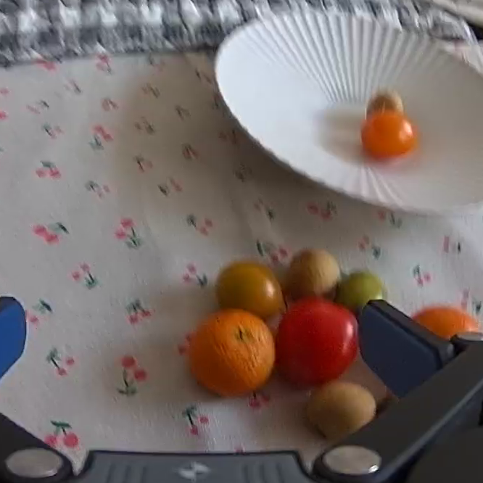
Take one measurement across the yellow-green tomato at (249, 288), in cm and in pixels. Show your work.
Physical span ~ 3.2 cm
Edges: (216, 279), (283, 297)
Apparent span = sqrt((283 - 216)**2 + (297 - 279)**2) = 69 px
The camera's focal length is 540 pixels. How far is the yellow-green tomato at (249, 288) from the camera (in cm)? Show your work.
Distance = focal length * physical span / apparent span = 540 * 3.2 / 69 = 25.0 cm
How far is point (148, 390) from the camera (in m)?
0.223
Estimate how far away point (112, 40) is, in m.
0.399
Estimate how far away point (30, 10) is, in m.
0.387
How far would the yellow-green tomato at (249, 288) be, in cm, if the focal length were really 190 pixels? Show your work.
Distance = focal length * physical span / apparent span = 190 * 3.2 / 69 = 8.8 cm
